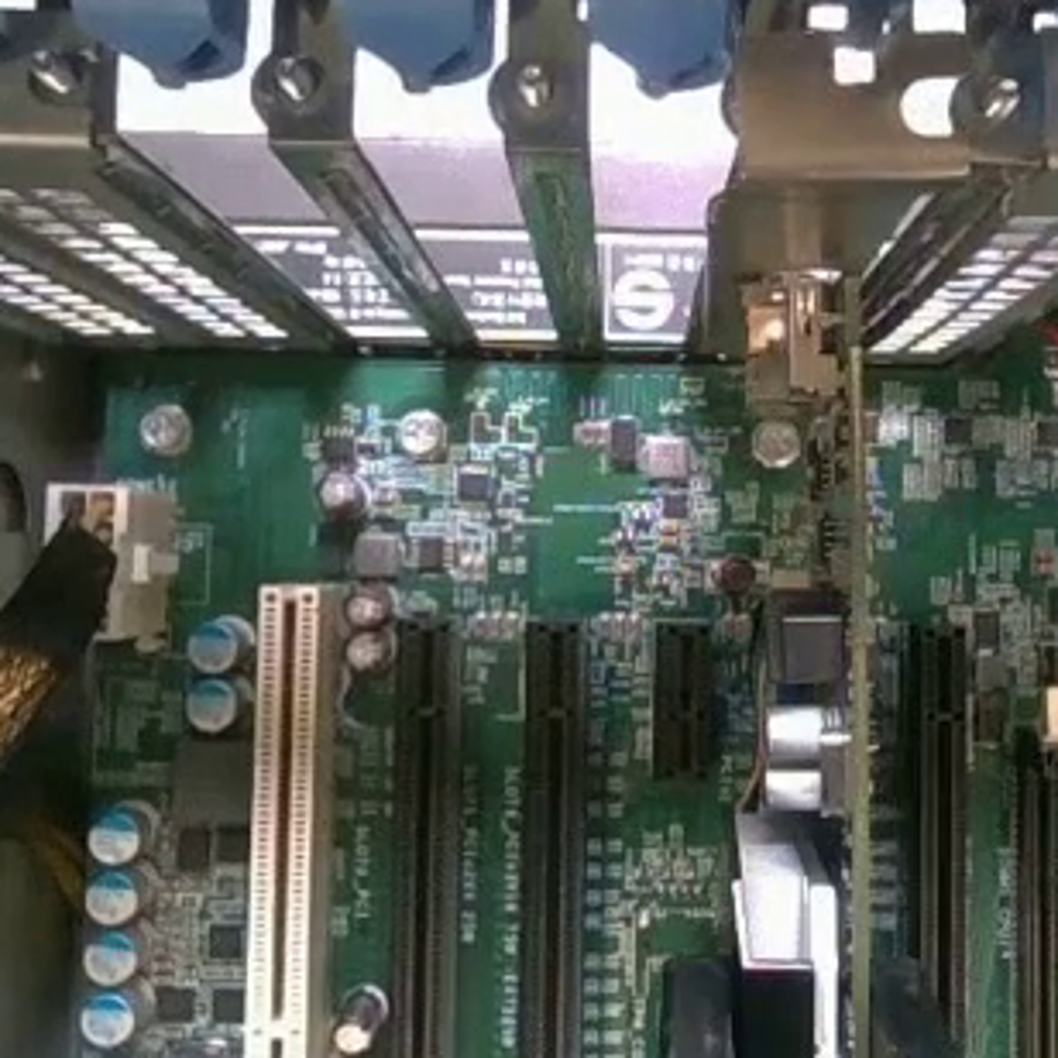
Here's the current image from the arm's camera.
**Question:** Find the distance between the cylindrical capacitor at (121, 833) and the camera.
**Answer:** 20.9 centimetres or so.

